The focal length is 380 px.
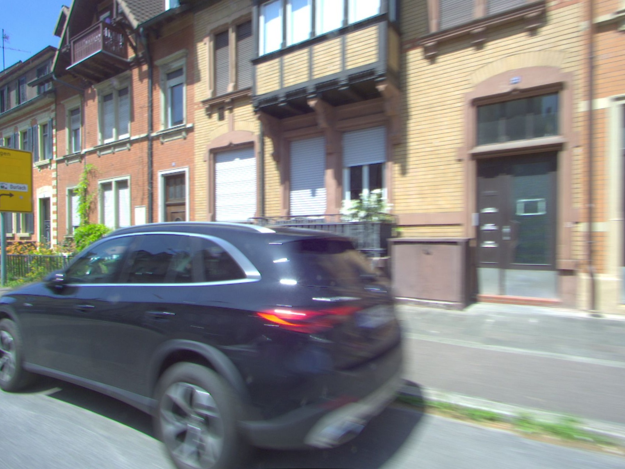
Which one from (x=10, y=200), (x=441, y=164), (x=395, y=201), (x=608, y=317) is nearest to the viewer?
(x=608, y=317)

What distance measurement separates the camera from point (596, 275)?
626cm

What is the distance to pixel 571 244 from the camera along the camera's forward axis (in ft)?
21.7

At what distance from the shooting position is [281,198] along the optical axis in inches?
396

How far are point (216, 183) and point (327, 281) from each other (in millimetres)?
9747

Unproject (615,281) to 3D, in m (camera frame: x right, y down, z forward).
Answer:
(4.88, 0.73, 6.25)

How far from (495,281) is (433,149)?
110 inches

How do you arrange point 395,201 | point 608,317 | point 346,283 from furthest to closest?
1. point 395,201
2. point 608,317
3. point 346,283

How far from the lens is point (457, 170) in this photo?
7.68 m

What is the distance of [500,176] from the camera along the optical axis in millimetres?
7409

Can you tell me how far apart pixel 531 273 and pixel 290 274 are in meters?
6.34

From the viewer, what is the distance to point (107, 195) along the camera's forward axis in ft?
48.5

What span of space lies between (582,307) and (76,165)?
17.8 meters

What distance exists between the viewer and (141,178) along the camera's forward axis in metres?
13.3

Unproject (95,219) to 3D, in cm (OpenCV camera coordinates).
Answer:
(-856, -55, 1499)

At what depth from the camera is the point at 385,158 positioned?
28.6ft

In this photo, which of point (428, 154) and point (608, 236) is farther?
point (428, 154)

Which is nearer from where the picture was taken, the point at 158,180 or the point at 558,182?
the point at 558,182

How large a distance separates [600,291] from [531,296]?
1.06 meters

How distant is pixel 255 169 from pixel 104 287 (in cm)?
789

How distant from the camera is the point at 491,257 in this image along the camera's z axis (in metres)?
7.50

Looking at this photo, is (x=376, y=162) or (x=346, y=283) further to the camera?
(x=376, y=162)

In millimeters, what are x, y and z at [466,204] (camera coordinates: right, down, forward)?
(2991, -562, 7539)
